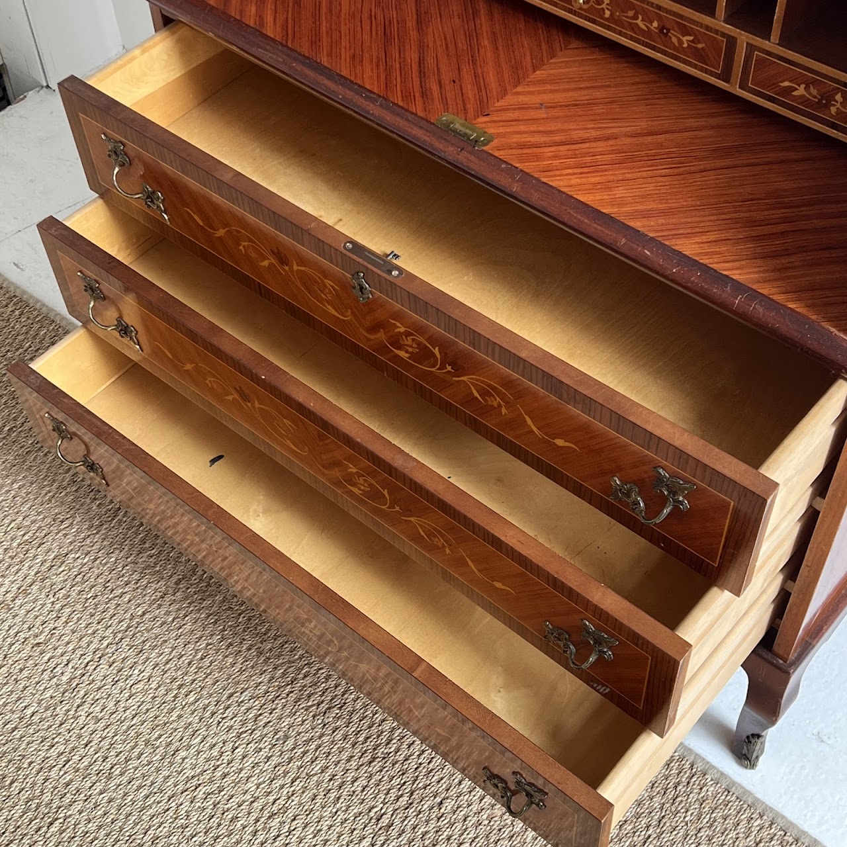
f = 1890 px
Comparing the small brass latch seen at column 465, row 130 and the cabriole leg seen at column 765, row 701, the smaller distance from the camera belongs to the small brass latch.
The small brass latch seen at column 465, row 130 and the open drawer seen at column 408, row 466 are 0.32 m apart.
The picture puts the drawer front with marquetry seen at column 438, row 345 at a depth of 1.76 m.
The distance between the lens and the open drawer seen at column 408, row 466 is 1.79 m.
